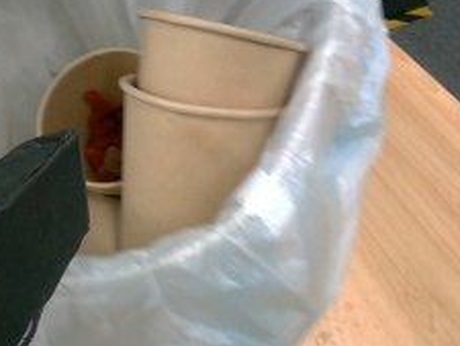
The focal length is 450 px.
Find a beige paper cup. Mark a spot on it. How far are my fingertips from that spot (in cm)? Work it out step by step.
Where the fingertips would meet: pixel (277, 144), depth ≈ 11.2 cm
Beige paper cup: pixel (215, 64), depth ≈ 15.9 cm
Forward = object depth - fingertip depth = 15.9 - 11.2 = 4.7 cm
Right of the fingertips ≈ -1.8 cm
Down from the fingertips ≈ -2.6 cm
Total distance = √(forward² + right² + down²) = √(4.7² + (-1.8)² + (-2.6)²) = 5.7 cm
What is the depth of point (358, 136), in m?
0.208
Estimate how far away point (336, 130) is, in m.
0.188
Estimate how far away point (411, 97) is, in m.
0.483
